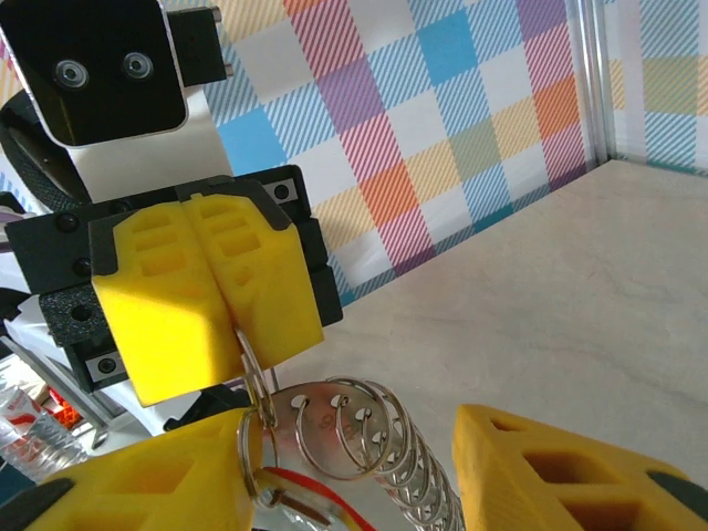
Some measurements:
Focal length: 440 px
Operator: What distance is the spot at pixel x=510, y=92 from the camera at, in cm?
Robot: 74.5
Operator: How far apart are the spot at pixel x=208, y=24 and the spot at pixel x=334, y=181 in real space, point to point, in cm?
Robot: 57.2
Operator: Now find how far the spot at pixel x=510, y=92 is from the spot at pixel x=114, y=238. (Unit: cm)
Robot: 77.5
Operator: Which is the closer of the two, the spot at pixel x=334, y=181 or the spot at pixel x=77, y=66?
Robot: spot at pixel x=77, y=66
